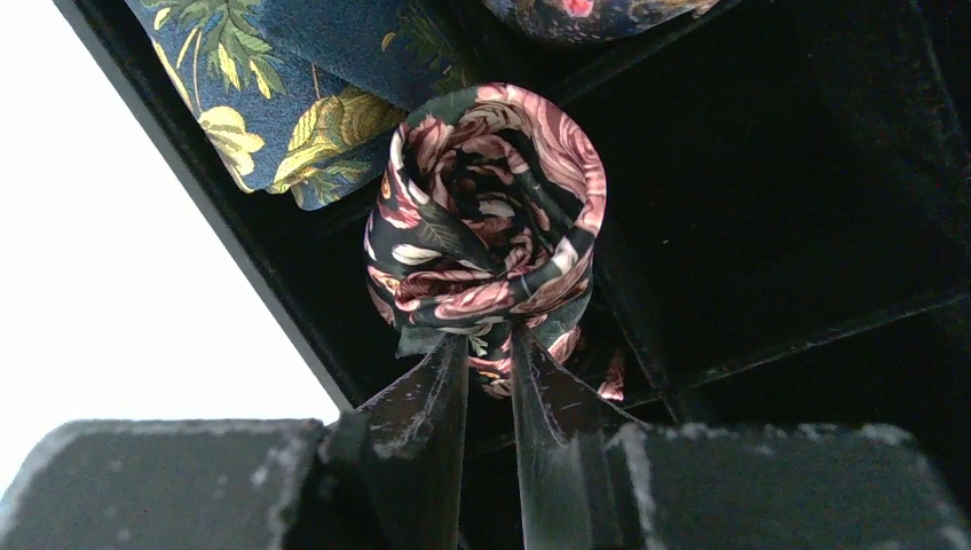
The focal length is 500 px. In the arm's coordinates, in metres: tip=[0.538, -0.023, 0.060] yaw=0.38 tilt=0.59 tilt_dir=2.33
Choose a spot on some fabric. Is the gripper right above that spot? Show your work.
Fabric: pixel (483, 222)
Going straight down, the gripper lands at: (520, 278)
Gap right in the image ≈ 0.003 m
Gap up in the image ≈ 0.037 m
Image right, in the arm's axes = (cos(yaw), sin(yaw)) = (cos(0.38), sin(0.38)) = (0.929, 0.371)
Image up, in the arm's axes = (-sin(yaw), cos(yaw)) = (-0.371, 0.929)
Move = gap right × image right + gap up × image up = 0.003 × (0.929, 0.371) + 0.037 × (-0.371, 0.929) = (-0.011, 0.035) m
New position = tip + move = (0.538, -0.023) + (-0.011, 0.035) = (0.527, 0.012) m
Length of the move = √((-0.011)² + 0.035²) = 0.037 m
Lined up (within 0.02 m)? 0.037 ≥ 0.02, so no
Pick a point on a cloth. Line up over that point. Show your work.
Cloth: pixel (558, 22)
Going straight down, the gripper lands at: (520, 278)
Gap right in the image ≈ 0.019 m
Gap up in the image ≈ 0.084 m
Image right, in the arm's axes = (cos(yaw), sin(yaw)) = (cos(0.38), sin(0.38)) = (0.929, 0.371)
Image up, in the arm's axes = (-sin(yaw), cos(yaw)) = (-0.371, 0.929)
Move = gap right × image right + gap up × image up = 0.019 × (0.929, 0.371) + 0.084 × (-0.371, 0.929) = (-0.014, 0.085) m
New position = tip + move = (0.538, -0.023) + (-0.014, 0.085) = (0.524, 0.062) m
Length of the move = √((-0.014)² + 0.085²) = 0.086 m
Already lined up (within 0.02 m)? 0.086 ≥ 0.02, so no
